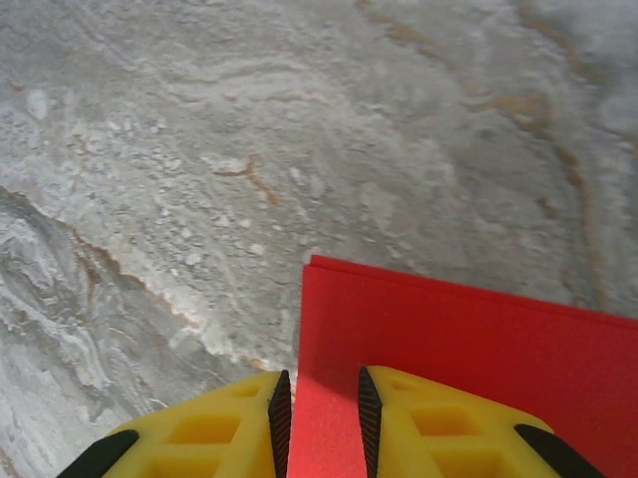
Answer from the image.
In the image from the wrist camera, what shift lines the gripper up on the red sheet at (556,362) (cm)? Digits only. Use signs: + is right and up.
Answer: +4.5, +1.8
